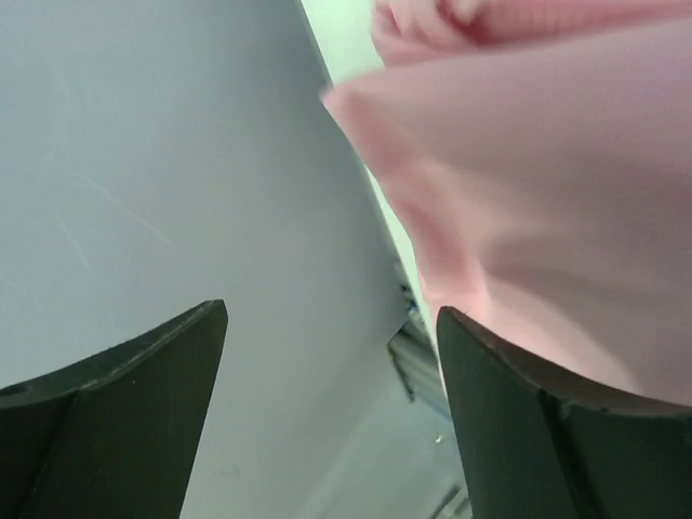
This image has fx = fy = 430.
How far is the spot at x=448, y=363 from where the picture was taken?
That's 5.0 inches.
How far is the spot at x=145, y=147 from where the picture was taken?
That's 8.0 inches.
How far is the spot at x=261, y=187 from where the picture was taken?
That's 9.6 inches.
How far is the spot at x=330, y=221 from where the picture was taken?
That's 11.1 inches.
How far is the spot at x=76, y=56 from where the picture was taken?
That's 7.0 inches.
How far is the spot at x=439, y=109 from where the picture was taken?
That's 5.1 inches.
